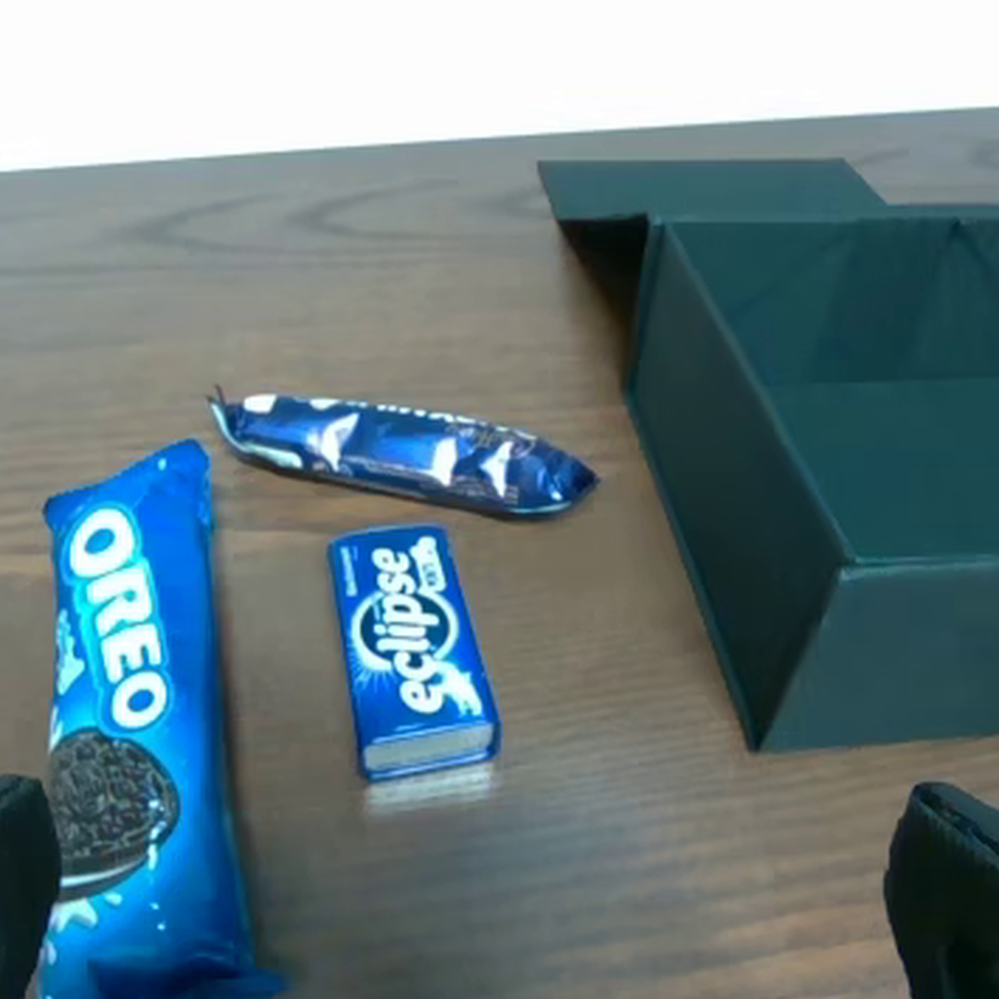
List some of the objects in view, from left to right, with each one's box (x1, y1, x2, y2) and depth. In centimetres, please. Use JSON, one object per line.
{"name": "shiny blue snack wrapper", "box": [211, 391, 597, 518], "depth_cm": 32.5}
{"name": "blue Eclipse gum box", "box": [329, 526, 501, 780], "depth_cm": 25.9}

